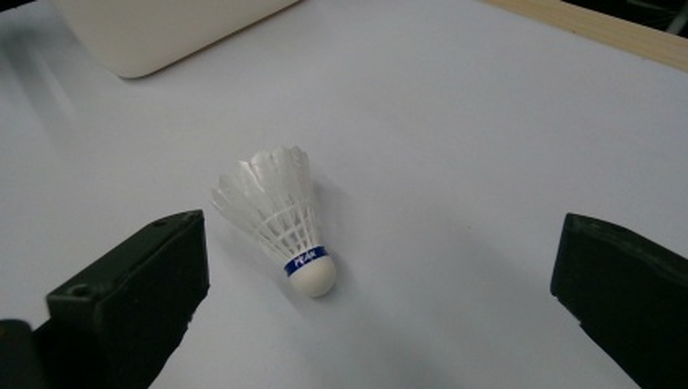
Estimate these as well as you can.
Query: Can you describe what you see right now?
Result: A white shuttlecock with a blue band lies on a pale surface between two black gripper fingers, with part of a white object and a wooden strip near the top edge.
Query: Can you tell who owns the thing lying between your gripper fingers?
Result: No, I can't tell who owns it.
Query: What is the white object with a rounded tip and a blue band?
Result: A shuttlecock.
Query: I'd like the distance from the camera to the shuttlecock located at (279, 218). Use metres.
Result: Looks like 0.188 m.
